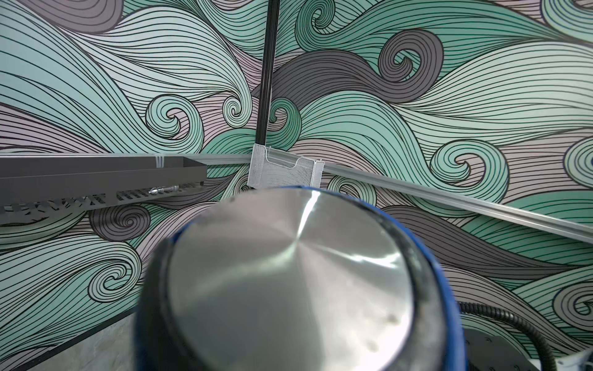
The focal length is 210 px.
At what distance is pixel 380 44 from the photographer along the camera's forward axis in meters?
0.563

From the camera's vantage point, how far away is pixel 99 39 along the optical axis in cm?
41.3

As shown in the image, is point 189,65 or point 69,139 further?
point 189,65

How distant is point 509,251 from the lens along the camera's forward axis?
487 mm

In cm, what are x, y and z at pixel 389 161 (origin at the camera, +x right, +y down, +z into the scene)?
(27.9, -7.4, 59.8)

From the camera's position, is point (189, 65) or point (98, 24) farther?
point (189, 65)

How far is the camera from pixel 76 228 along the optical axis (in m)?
0.465

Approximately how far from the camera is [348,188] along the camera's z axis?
2.252 ft

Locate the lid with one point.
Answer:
(289, 279)

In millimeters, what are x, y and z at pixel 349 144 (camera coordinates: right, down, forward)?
(178, -132, 654)

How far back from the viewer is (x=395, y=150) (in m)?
0.585

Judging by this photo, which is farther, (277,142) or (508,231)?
(277,142)

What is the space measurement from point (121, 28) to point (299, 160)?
502 mm

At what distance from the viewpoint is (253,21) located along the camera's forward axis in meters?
0.682

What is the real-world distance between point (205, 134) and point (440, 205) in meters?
0.701

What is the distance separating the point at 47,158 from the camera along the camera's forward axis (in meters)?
0.375

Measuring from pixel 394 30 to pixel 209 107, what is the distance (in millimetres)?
551

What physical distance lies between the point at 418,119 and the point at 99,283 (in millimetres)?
910
